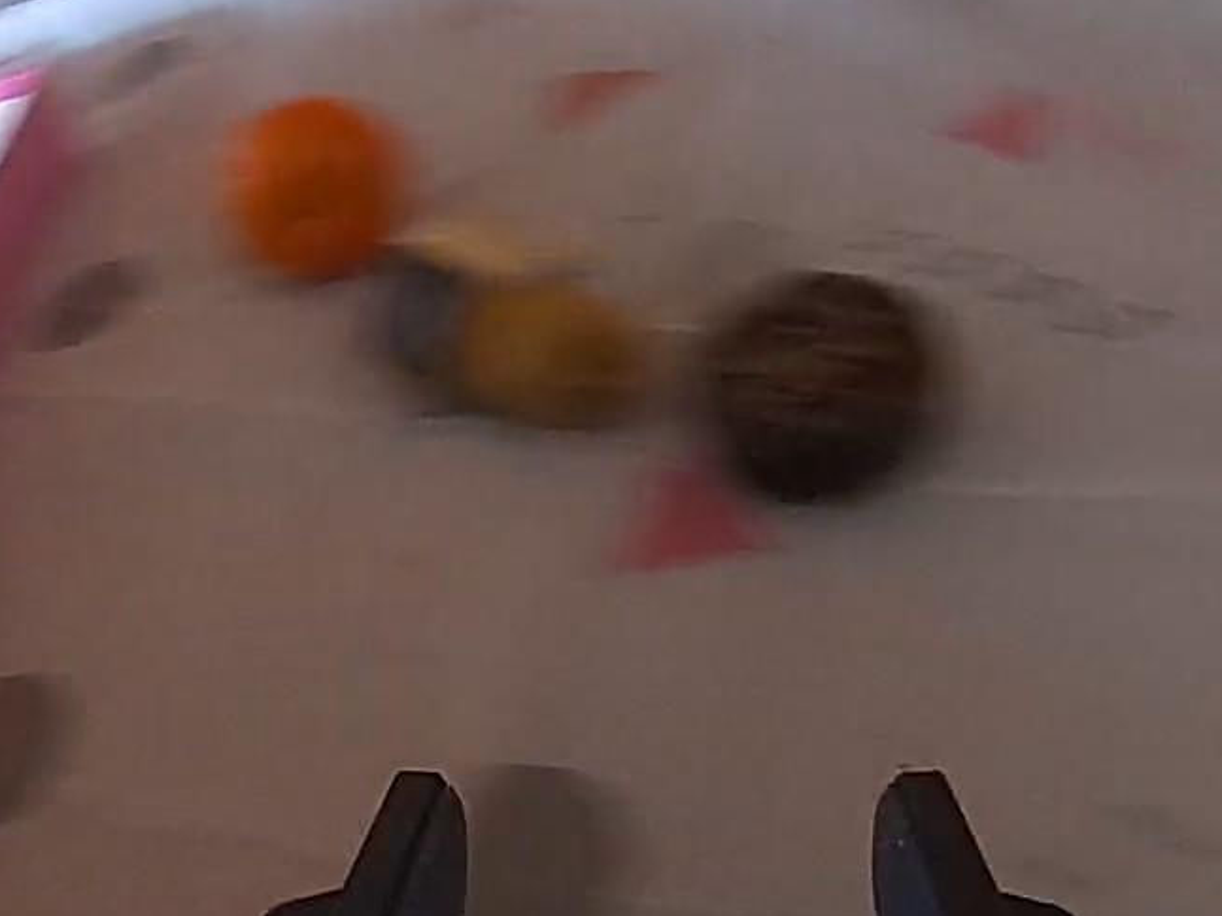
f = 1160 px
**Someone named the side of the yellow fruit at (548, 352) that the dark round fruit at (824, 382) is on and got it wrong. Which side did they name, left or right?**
Left.

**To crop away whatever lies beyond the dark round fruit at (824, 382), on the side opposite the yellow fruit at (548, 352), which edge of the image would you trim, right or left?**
Right.

